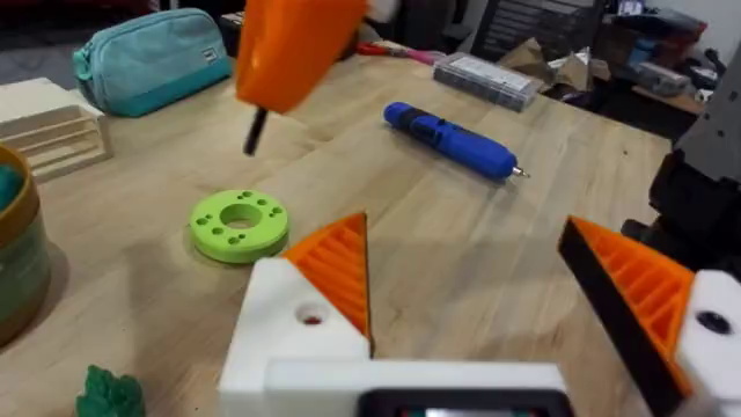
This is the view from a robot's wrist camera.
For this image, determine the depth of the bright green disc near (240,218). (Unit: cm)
41.2 cm

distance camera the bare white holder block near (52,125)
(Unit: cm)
41.6 cm

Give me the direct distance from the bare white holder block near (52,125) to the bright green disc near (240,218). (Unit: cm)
20.8 cm

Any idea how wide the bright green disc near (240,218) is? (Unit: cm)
8.4 cm

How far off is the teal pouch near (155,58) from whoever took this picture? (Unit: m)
0.544 m

